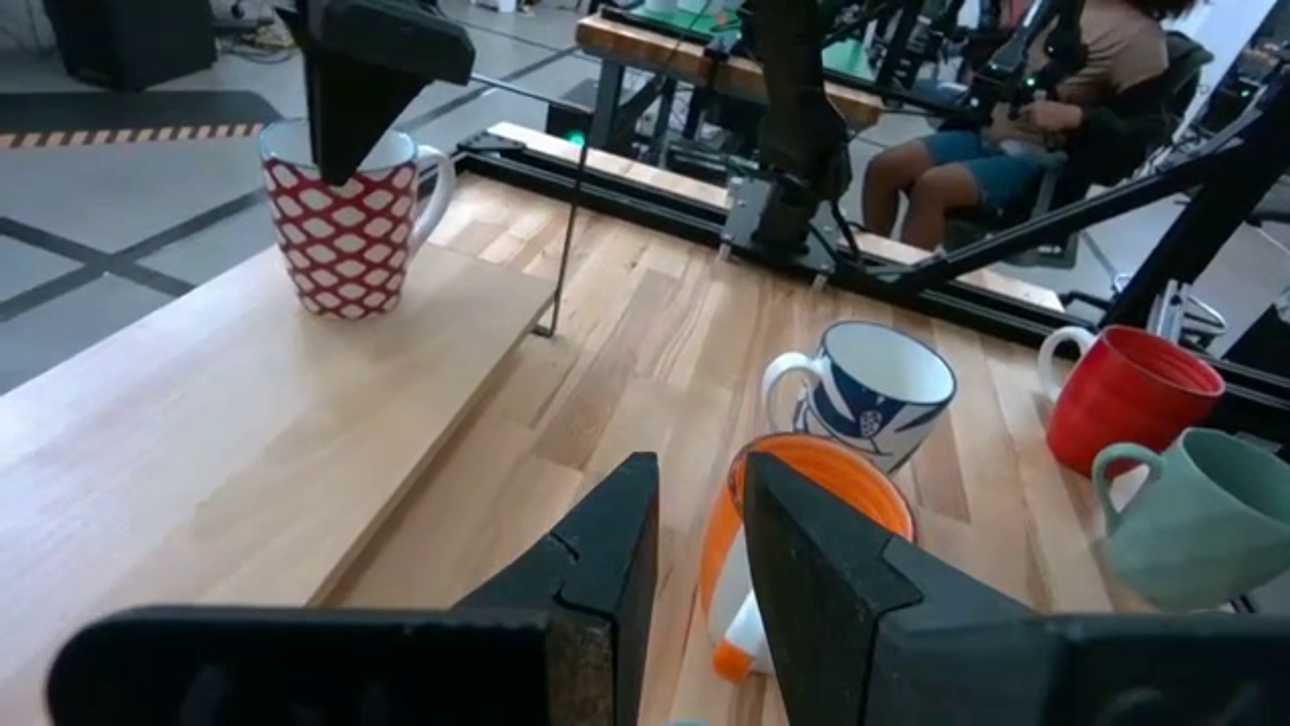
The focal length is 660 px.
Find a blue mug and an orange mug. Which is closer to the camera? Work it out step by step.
Blue mug: pixel (875, 396), depth ≈ 37.3 cm
Orange mug: pixel (827, 462), depth ≈ 32.8 cm
Depths: 32.8 < 37.3
Answer: orange mug
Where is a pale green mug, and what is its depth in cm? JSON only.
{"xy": [1198, 535], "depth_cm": 39.7}
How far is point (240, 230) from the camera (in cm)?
200.2
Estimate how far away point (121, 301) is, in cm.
164.0
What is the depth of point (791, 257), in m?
0.695
